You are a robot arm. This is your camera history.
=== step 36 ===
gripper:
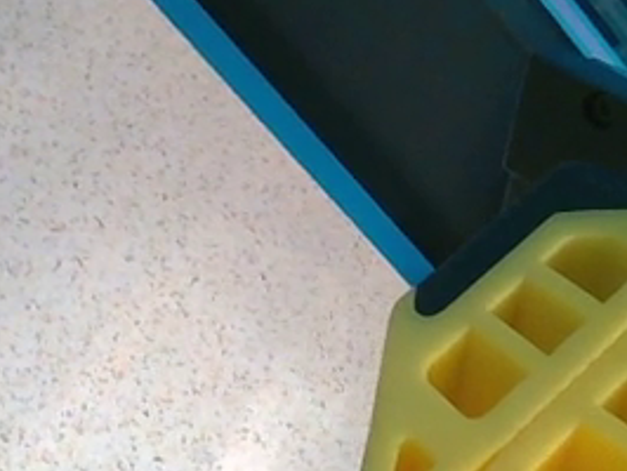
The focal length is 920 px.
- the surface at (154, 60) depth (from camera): 62.0 centimetres.
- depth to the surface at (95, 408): 43.7 centimetres.
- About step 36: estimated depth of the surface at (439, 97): 70.6 centimetres.
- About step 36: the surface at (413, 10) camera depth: 67.8 centimetres.
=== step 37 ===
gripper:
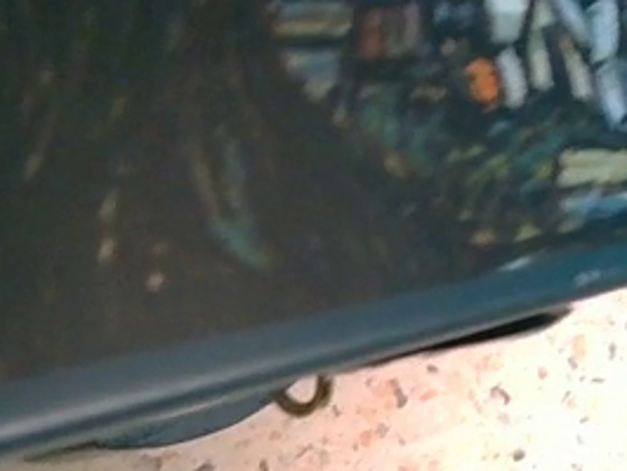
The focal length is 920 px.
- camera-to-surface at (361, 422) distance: 13.9 centimetres.
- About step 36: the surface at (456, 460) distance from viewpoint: 10.7 centimetres.
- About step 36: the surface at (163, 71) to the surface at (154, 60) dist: 1.0 centimetres.
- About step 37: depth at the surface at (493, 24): 6.0 centimetres.
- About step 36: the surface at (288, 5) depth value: 70.5 centimetres.
